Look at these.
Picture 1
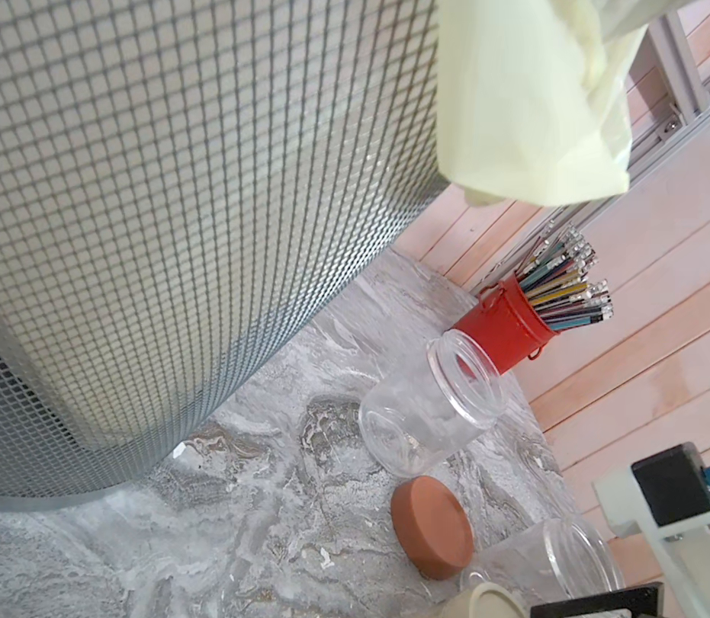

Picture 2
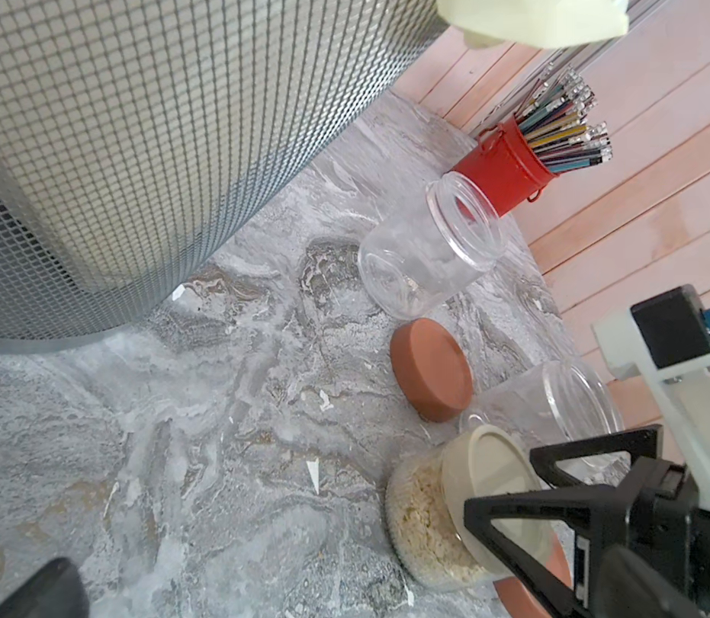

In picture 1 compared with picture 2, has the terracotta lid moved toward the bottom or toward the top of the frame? toward the bottom
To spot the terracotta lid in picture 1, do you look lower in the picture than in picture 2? yes
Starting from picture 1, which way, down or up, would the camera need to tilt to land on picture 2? down
